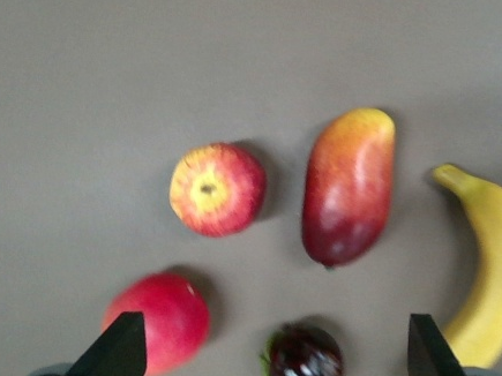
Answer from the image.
Which would a vertical shutter slit moving right-to-left across the frame expose first, the red-yellow mango or the yellow banana?
A. the yellow banana B. the red-yellow mango
Answer: A
To slide the plain red fruit at (163, 323) toward the red-yellow mango, which way should I push it, left or right, from the camera's view?
A. right B. left
Answer: A
If someone wants to set a spoon beside the yellow banana on the same side as the gripper, which side, right or left, in the camera's view should they use?
A. left B. right
Answer: A
In which direction, leftward or rightward from the camera, would a sideways sweep of the plain red fruit at (163, 323) bring it into contact with the dark round fruit at (304, 365)?
A. leftward B. rightward
Answer: B
Ranking the objects by how close they appear to the image's bottom edge, closest first, does the plain red fruit at (163, 323) rank above the red-yellow mango?
A. yes B. no
Answer: A
